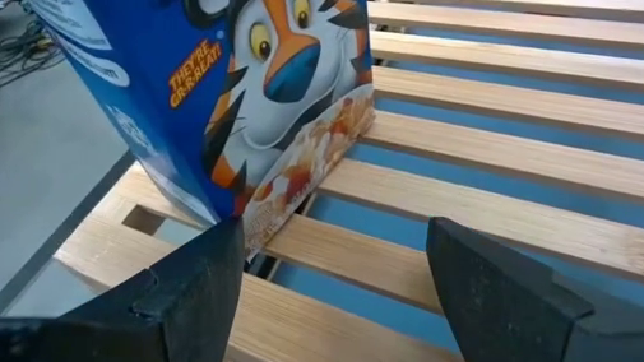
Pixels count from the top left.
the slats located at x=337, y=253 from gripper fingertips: 1.6 centimetres.
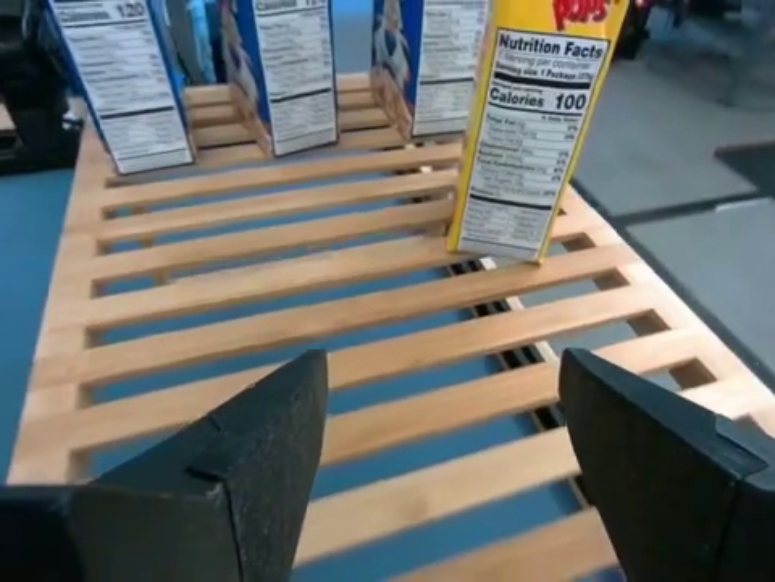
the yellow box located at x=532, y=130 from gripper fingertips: 11.0 centimetres.
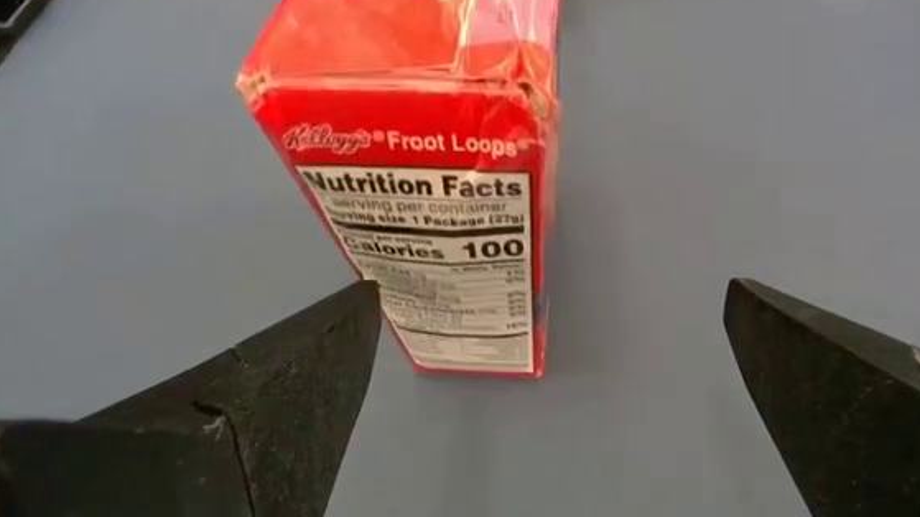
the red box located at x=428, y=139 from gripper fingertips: 4.9 centimetres.
